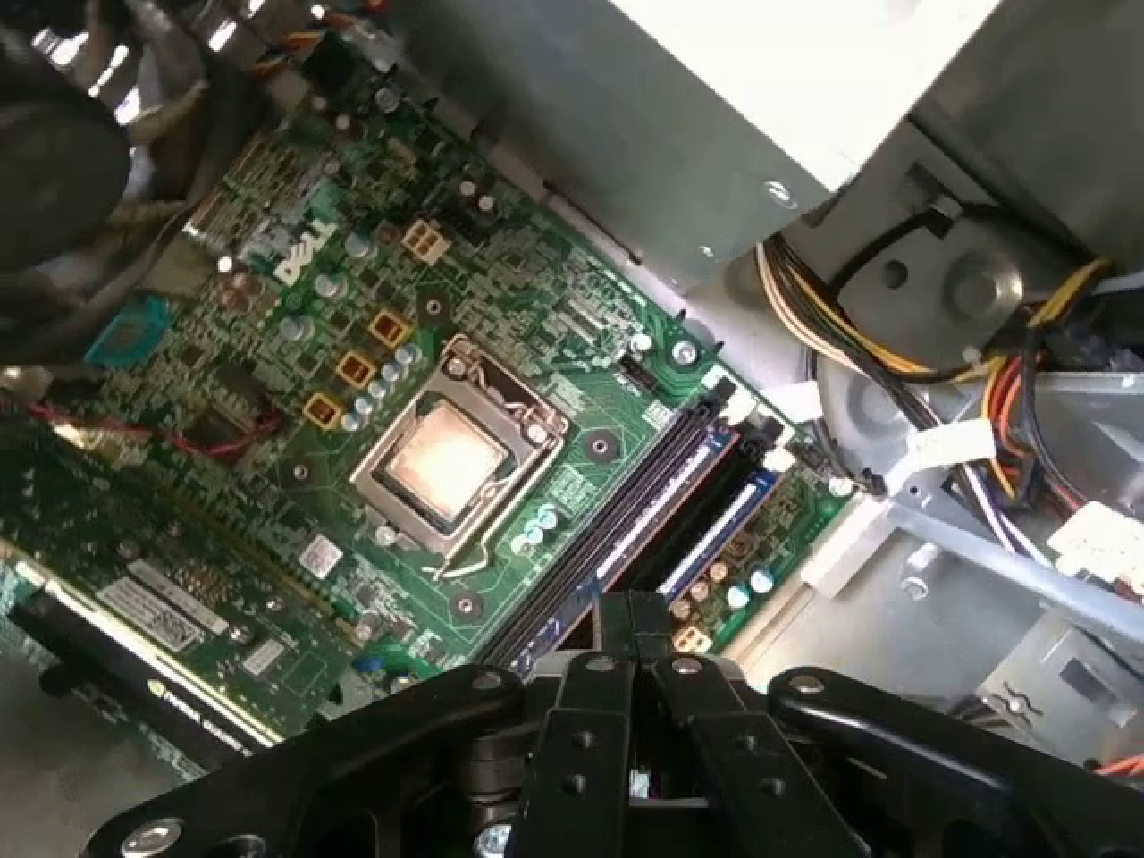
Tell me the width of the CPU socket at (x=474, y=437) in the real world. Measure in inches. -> 2.6 inches
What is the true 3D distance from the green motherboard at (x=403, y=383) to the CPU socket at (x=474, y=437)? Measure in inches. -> 1.2 inches
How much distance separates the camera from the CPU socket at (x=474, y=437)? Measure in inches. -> 9.6 inches
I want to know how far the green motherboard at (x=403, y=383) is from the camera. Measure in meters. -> 0.245 meters
